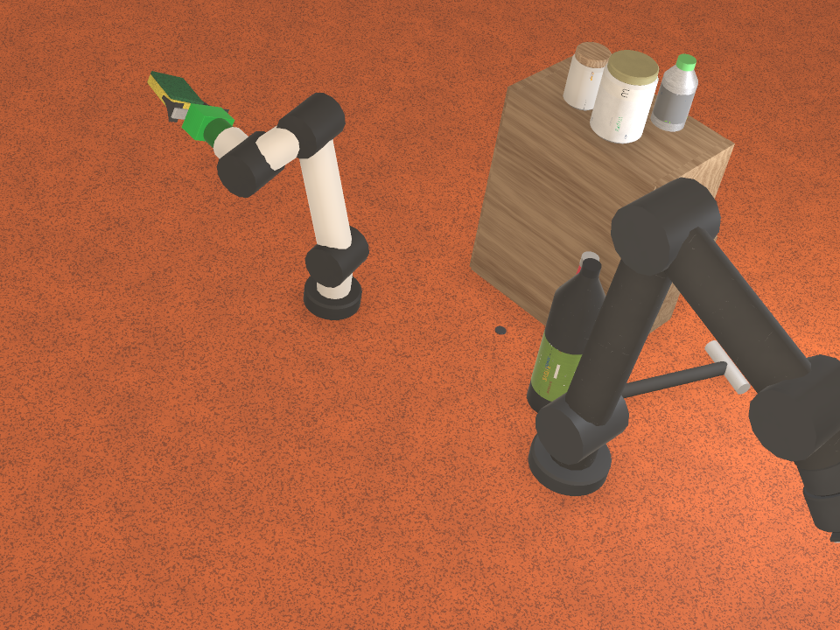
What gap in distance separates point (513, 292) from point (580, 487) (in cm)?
45.8

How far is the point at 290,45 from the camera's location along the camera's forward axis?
116.27 inches

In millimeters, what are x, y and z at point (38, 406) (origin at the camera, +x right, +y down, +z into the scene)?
(-606, 145, 2119)

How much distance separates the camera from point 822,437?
1.662 meters

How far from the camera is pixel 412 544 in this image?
6.636 ft

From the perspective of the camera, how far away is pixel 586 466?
6.989 feet

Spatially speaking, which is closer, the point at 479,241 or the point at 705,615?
the point at 705,615

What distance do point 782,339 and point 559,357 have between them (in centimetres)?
50.5

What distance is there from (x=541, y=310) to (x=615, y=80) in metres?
0.488

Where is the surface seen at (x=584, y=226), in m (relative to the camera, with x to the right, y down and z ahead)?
(0.275, -0.148, 2.228)

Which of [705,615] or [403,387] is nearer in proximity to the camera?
[705,615]

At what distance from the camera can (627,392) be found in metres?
2.289

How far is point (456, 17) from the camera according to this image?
313.4cm

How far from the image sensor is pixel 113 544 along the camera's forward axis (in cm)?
195.1

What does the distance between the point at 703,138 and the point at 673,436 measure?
0.500 metres

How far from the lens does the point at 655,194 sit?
177.2cm
